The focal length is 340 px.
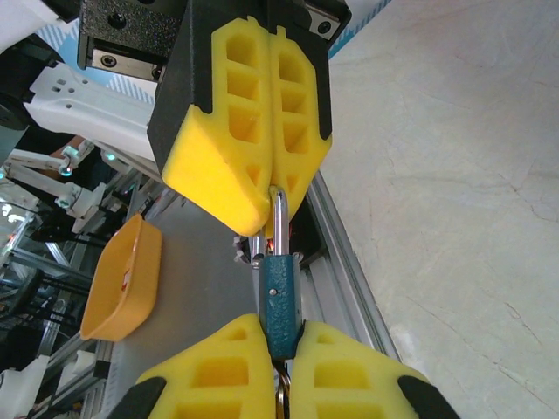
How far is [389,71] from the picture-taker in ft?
1.565

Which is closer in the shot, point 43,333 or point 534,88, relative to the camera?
point 534,88

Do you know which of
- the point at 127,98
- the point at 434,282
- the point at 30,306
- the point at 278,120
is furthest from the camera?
the point at 30,306

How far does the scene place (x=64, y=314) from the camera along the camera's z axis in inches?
117.24

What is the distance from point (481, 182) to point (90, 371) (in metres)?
0.689

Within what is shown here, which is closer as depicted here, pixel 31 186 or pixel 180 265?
pixel 180 265

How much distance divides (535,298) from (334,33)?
0.226 m

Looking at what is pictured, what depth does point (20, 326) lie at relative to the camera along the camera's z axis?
9.374 feet

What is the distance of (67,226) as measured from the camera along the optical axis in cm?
130.2

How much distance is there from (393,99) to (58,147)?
1.126 meters

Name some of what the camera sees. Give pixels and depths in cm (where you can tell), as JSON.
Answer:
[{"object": "small teal padlock", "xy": [282, 297], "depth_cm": 8.1}, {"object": "metal ring", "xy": [282, 403]}, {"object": "yellow bin", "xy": [118, 285]}]

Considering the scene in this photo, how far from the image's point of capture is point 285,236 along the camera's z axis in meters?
0.091

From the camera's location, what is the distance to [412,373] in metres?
0.063

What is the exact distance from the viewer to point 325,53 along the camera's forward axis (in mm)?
123

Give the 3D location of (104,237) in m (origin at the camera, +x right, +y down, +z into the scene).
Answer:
(-0.641, 0.102, 1.280)

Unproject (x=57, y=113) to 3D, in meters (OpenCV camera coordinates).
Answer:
(-0.229, -0.102, 0.357)

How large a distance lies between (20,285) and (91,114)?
3.362 metres

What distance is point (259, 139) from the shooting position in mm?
102
